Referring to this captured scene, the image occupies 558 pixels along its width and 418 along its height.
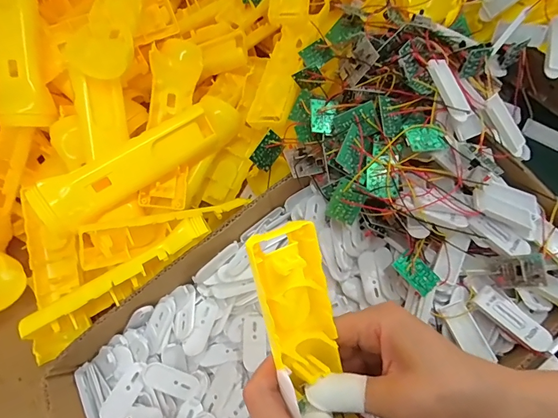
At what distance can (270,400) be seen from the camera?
213 mm

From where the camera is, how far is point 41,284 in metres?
0.338

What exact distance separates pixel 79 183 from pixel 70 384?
0.549 ft

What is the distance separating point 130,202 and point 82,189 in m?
0.045

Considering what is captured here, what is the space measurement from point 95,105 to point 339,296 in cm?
27.7

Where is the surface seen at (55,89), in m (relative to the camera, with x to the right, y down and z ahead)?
(-0.229, -0.122, 0.368)

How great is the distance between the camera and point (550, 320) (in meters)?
0.303

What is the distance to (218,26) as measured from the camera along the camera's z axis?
42.0 centimetres

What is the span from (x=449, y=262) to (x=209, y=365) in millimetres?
228

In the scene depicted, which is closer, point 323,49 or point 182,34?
point 323,49

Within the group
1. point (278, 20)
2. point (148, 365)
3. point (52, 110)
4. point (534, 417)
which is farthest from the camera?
point (278, 20)

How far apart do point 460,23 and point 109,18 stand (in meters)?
0.353

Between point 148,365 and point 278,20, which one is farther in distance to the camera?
point 278,20

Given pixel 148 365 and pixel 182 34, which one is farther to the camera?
pixel 182 34

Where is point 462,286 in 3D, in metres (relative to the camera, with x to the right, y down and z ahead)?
(0.158, 0.067, 0.324)

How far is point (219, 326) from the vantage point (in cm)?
32.6

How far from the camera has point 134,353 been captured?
1.027 feet

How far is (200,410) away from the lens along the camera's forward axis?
305mm

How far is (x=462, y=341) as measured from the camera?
0.302 meters

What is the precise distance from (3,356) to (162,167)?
25.0cm

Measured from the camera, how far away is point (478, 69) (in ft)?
1.150

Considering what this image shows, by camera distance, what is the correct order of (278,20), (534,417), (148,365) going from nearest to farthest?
(534,417), (148,365), (278,20)

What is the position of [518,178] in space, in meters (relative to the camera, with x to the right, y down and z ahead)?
(0.210, -0.027, 0.332)
